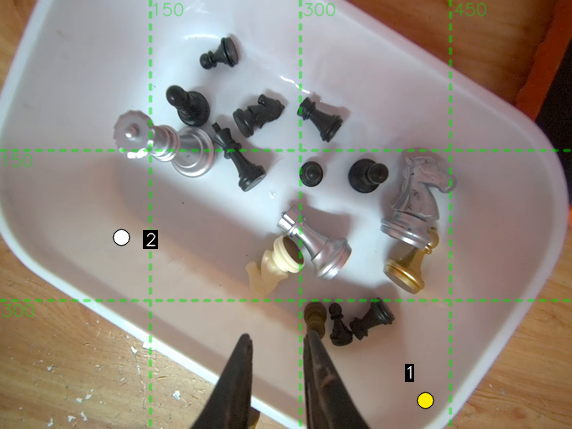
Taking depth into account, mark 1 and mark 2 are 20 cm apart.
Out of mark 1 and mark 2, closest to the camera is mark 1.
